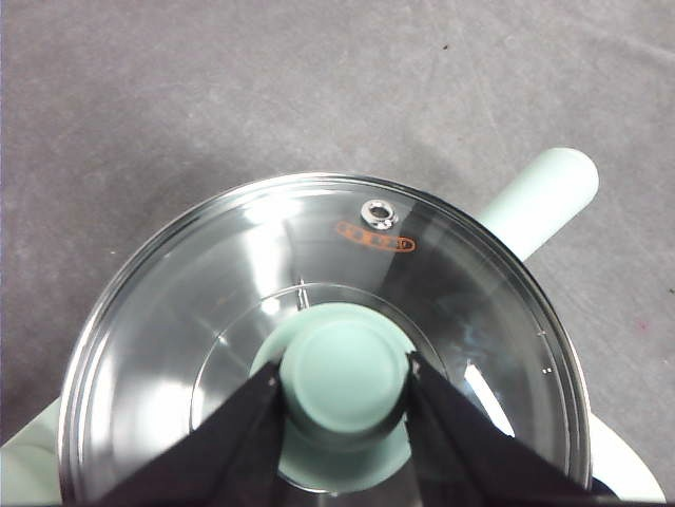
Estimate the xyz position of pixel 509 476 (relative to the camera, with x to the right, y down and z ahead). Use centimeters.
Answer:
(2.4, 3.3, 7.1)

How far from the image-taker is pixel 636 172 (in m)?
0.369

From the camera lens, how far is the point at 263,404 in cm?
9.6

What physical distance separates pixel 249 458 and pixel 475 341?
4.26 inches

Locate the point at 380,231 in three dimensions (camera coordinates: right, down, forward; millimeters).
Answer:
(13, -8, 181)

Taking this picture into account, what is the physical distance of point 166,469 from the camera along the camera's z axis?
0.075 metres

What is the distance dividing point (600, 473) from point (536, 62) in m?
0.321

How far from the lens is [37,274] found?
0.299m

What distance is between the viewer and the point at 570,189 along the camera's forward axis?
216mm

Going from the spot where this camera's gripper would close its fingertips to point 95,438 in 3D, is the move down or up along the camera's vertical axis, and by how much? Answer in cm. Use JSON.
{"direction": "down", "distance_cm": 2.6}

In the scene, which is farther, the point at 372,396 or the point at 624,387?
the point at 624,387

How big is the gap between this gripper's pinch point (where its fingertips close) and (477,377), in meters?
0.069

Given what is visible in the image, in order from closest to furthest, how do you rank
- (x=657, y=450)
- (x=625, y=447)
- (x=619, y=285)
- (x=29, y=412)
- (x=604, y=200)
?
(x=625, y=447) → (x=29, y=412) → (x=657, y=450) → (x=619, y=285) → (x=604, y=200)

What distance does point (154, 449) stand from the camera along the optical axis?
157 millimetres

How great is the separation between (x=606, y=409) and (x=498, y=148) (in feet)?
0.640

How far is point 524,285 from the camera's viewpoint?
17.0cm

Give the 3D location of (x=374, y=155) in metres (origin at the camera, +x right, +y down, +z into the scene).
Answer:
(0.022, -0.073, 0.355)

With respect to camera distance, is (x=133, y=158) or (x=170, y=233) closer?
(x=170, y=233)

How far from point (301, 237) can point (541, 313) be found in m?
0.089

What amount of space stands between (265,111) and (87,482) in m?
0.281

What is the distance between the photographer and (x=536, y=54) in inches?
16.01

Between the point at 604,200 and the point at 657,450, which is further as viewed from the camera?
the point at 604,200

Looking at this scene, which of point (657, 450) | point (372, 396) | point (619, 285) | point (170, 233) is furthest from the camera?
point (619, 285)

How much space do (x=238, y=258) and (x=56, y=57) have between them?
30.2 cm

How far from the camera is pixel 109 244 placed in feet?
1.017

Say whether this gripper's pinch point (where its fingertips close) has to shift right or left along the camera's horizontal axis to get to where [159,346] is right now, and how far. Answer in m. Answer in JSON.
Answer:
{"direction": "left", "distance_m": 0.064}

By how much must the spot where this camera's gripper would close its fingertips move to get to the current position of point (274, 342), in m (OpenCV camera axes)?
(-0.019, -0.007, 0.001)
